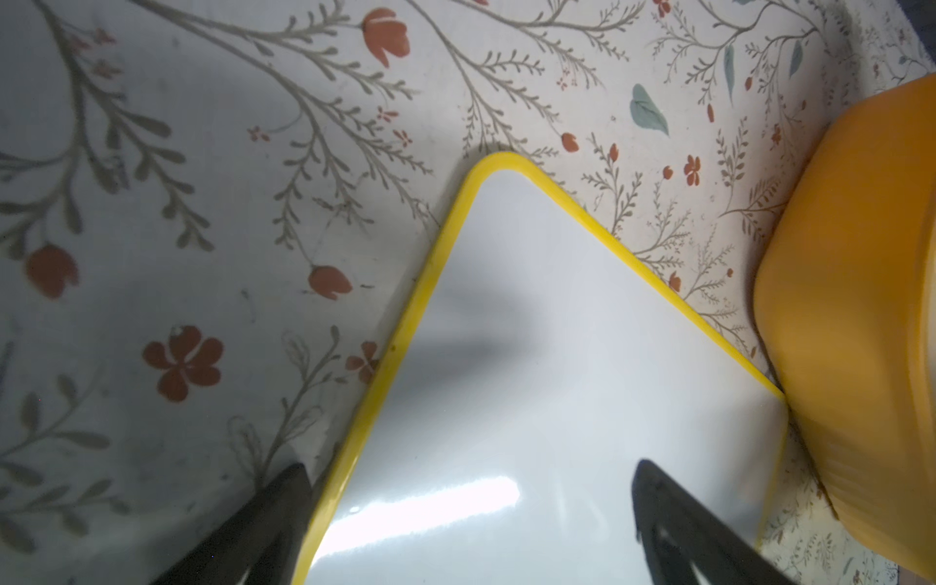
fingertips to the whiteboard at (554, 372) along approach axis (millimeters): 47
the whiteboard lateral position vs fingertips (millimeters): right by 37
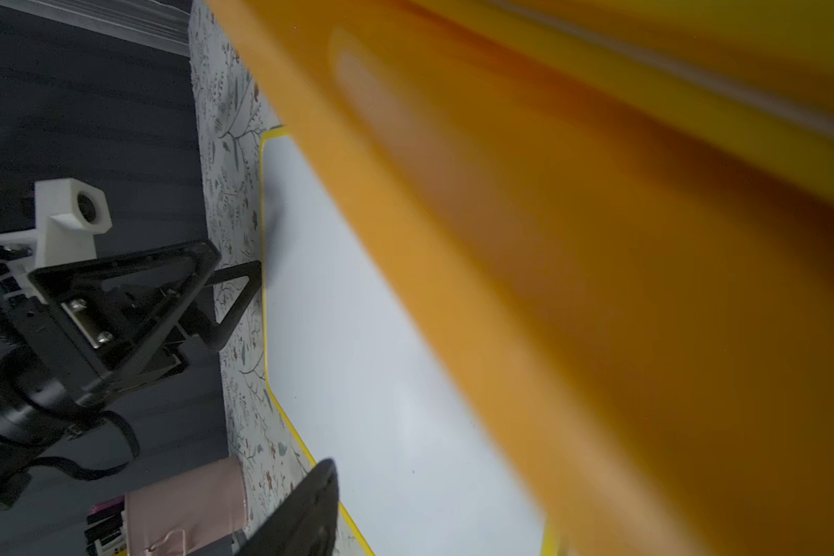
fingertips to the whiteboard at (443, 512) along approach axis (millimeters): 26
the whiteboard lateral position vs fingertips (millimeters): left by 8
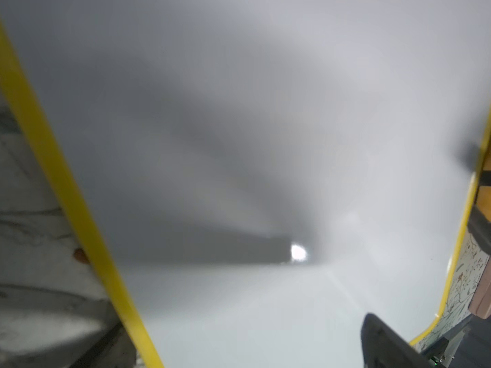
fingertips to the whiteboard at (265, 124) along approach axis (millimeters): 21
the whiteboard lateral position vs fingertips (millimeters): right by 6
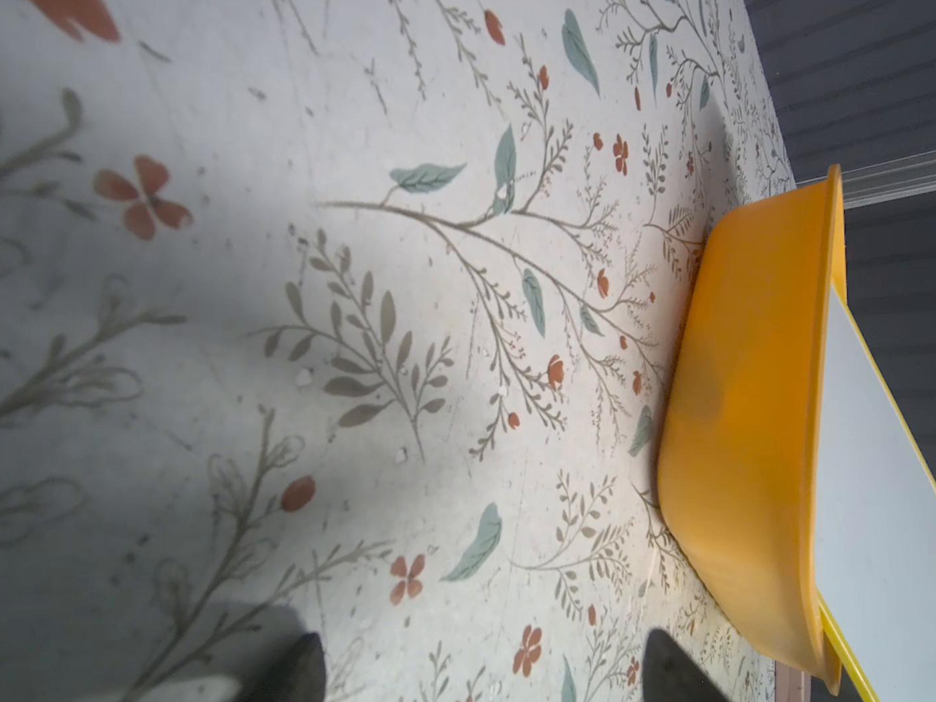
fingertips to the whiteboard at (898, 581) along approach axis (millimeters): 141
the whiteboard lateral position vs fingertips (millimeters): right by 264
